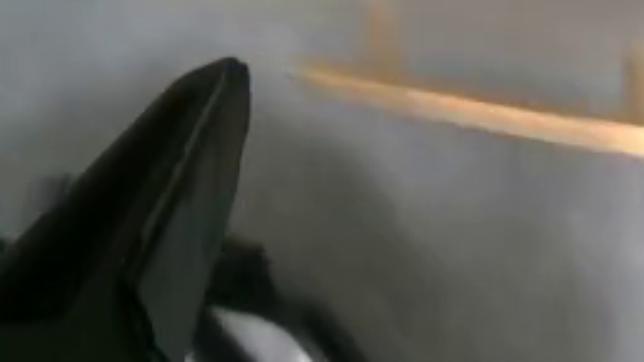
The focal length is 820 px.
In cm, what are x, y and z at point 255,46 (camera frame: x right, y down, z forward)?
(-2.7, -5.8, 36.0)

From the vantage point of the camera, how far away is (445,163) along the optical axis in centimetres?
34.9

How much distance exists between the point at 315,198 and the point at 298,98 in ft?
0.145

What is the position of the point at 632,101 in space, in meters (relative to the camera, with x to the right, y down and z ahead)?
(0.127, -0.032, 0.317)

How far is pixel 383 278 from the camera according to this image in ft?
1.189

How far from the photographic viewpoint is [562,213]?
1.109ft

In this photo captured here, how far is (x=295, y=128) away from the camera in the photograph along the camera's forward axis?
36.4 centimetres

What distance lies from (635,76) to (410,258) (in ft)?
0.408

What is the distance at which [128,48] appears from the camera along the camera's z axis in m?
0.378

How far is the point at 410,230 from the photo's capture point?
0.357 meters

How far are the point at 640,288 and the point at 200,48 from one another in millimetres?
215

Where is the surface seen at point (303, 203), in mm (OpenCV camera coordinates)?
(-6, 9, 368)

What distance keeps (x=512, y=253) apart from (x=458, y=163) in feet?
0.149

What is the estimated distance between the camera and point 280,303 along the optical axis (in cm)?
37.7

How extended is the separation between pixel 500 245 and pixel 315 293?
0.084 m

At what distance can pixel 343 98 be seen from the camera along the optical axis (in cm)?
35.7

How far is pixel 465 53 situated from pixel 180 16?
125 mm

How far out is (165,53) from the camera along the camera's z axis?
1.227ft
